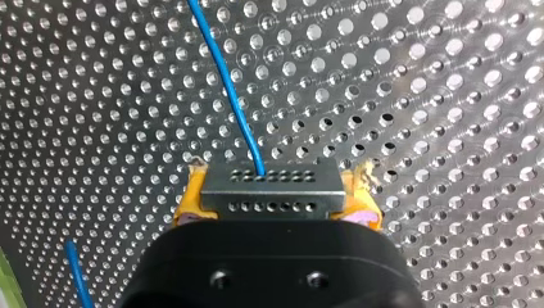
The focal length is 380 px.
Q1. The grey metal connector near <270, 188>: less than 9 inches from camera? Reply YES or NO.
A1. YES

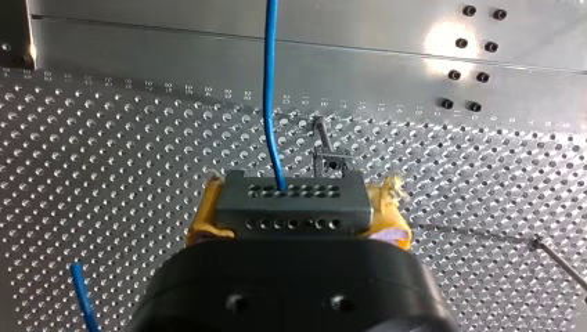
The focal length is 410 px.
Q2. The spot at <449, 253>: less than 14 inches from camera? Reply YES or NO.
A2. NO

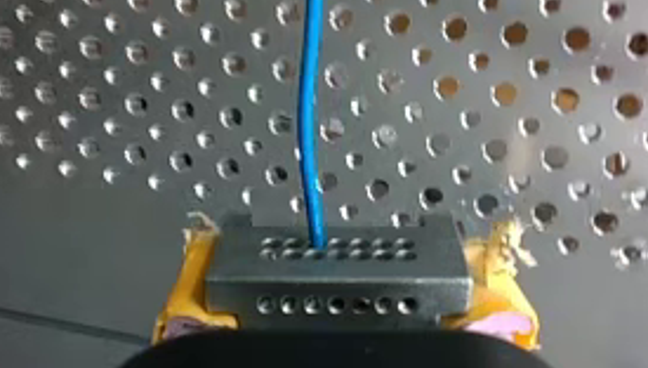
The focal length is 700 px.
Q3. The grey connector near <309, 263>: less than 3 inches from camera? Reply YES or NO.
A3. NO

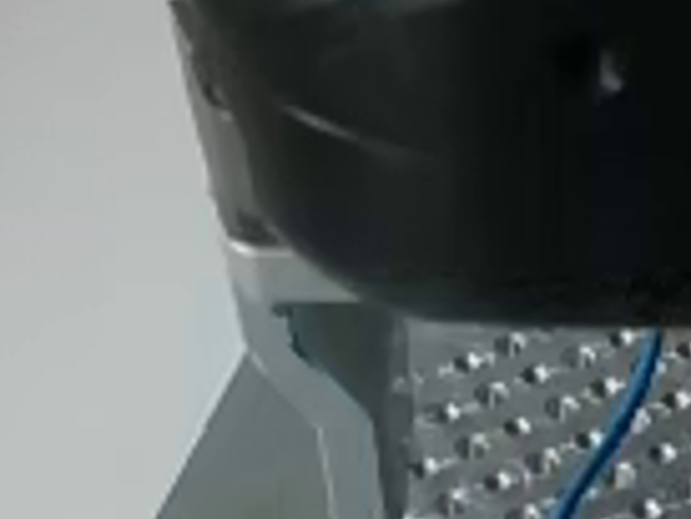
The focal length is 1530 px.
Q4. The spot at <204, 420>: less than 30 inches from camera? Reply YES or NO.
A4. YES

